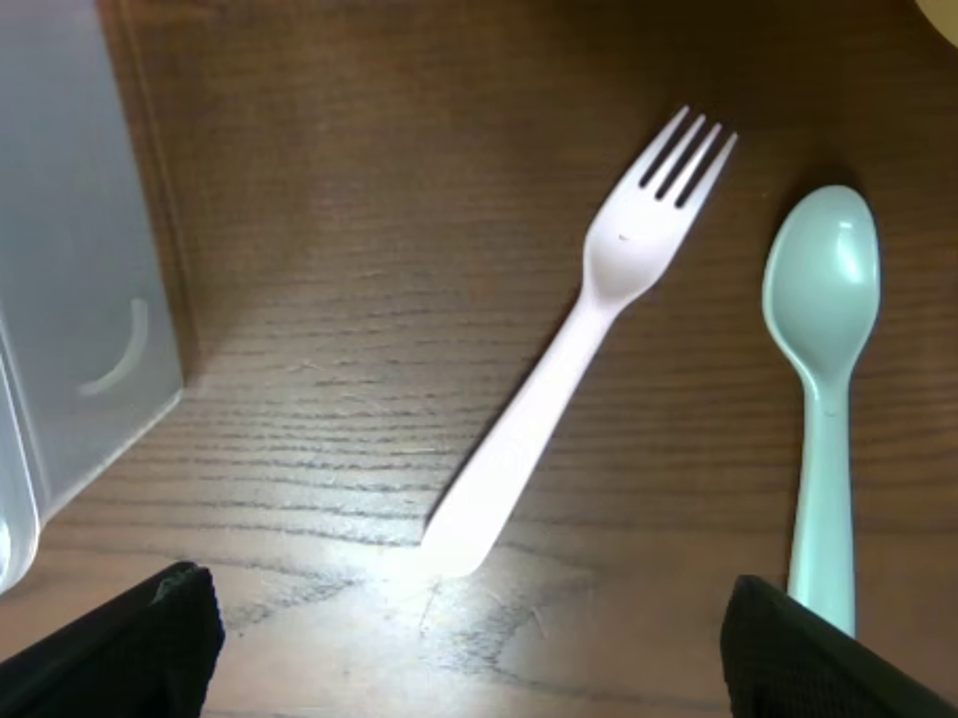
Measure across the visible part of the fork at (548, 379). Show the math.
True size ≈ 16.7 cm
Endpoints: (433, 572), (705, 119)
Size in pixels = sqrt((705 - 433)^2 + (572 - 119)^2) = 528 px
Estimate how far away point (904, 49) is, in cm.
18.6
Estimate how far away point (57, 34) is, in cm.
19.2
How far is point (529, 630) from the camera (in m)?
0.240
